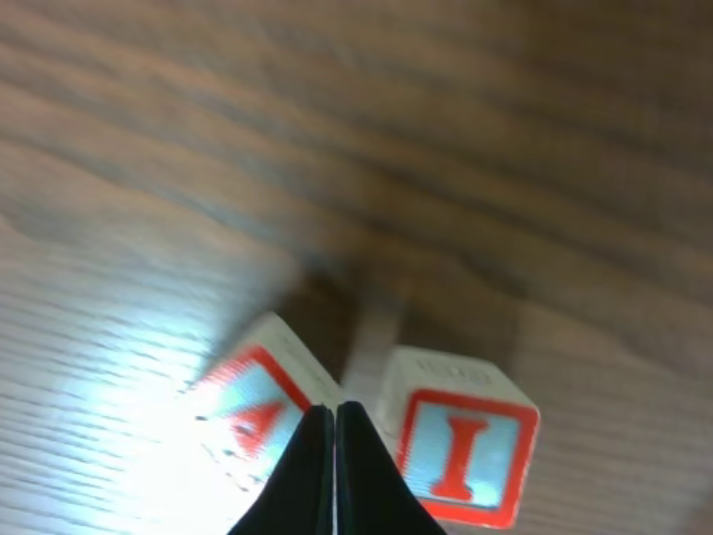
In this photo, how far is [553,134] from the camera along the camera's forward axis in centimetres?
12.9

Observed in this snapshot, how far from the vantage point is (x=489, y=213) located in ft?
0.428

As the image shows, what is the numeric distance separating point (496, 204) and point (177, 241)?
86mm

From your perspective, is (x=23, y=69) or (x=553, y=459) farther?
(x=553, y=459)

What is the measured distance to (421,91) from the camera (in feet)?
0.412

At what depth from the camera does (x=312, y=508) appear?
2.47 inches

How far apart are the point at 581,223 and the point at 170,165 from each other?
0.111 m

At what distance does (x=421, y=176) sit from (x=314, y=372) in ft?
0.190

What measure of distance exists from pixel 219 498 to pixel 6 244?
0.302 ft

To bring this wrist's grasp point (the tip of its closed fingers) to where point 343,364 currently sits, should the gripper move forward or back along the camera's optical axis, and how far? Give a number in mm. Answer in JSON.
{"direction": "forward", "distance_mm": 38}

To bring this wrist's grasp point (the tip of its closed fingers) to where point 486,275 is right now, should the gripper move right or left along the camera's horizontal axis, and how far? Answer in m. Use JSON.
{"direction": "right", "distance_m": 0.041}

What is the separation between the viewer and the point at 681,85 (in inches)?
5.09

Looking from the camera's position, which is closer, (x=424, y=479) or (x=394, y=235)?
(x=424, y=479)

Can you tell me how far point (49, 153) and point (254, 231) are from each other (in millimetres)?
58

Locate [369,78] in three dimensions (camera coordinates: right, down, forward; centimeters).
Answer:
(0.3, -4.9, 12.5)

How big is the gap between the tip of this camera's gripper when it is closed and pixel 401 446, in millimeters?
19

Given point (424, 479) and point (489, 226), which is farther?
point (489, 226)

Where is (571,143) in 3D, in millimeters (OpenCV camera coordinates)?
(56, -33, 129)

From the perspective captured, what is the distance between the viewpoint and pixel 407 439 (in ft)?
0.343

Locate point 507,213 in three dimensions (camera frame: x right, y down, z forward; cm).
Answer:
(4.0, -1.4, 13.1)

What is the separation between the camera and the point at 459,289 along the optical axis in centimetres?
13.3

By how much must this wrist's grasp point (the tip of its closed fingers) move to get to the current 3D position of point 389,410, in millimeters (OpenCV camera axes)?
(14, 0, 22)

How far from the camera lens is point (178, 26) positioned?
0.120 metres

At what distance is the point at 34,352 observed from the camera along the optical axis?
5.05 inches

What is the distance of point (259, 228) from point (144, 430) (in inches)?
2.60
